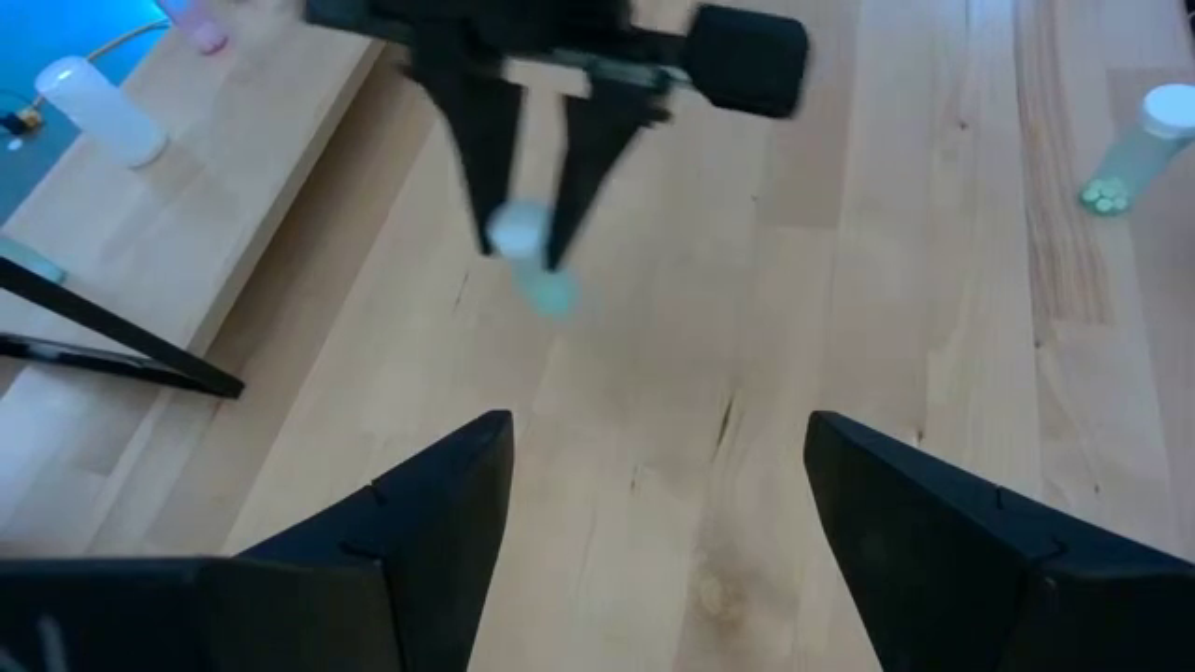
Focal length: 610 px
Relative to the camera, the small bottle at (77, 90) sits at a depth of 362 mm.
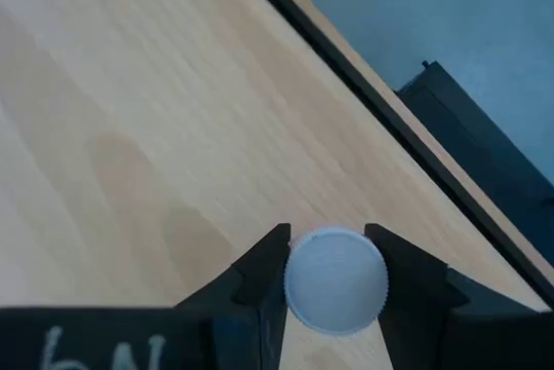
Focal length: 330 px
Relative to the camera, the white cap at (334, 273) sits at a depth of 85 mm.
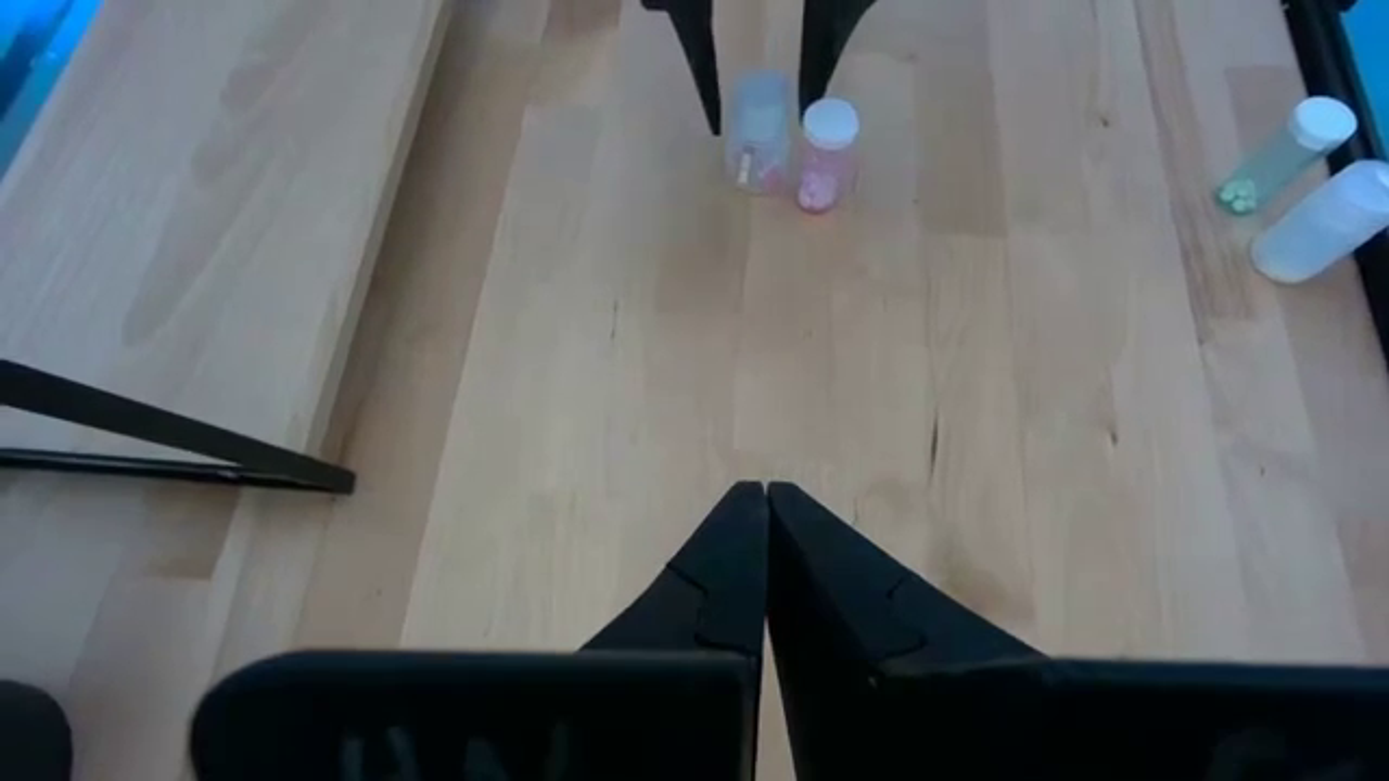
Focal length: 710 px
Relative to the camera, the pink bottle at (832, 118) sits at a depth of 341 mm.
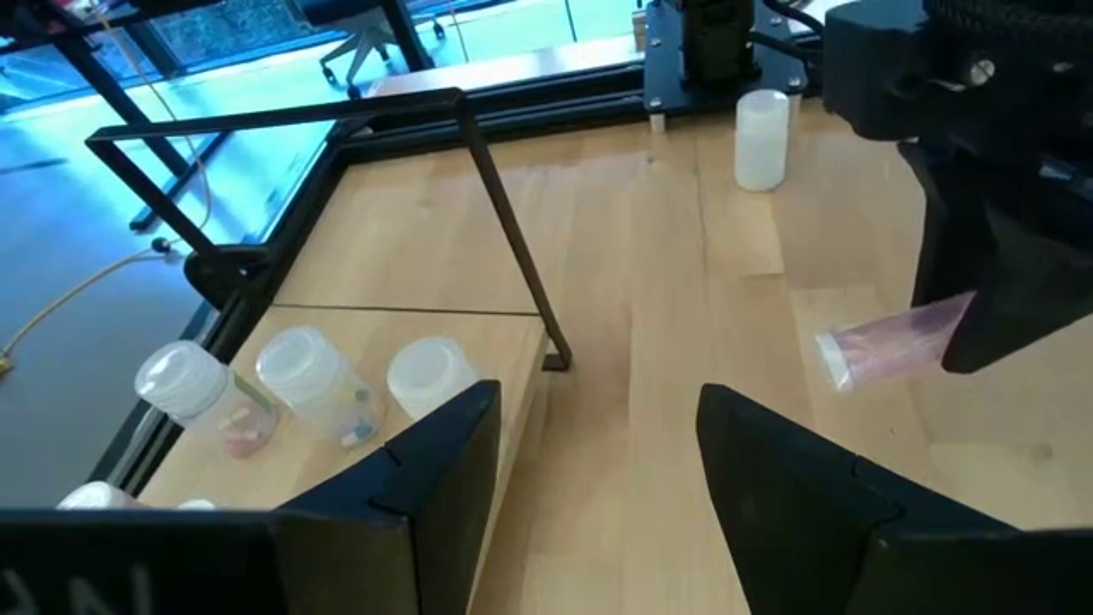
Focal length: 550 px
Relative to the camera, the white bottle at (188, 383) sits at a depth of 256 mm.
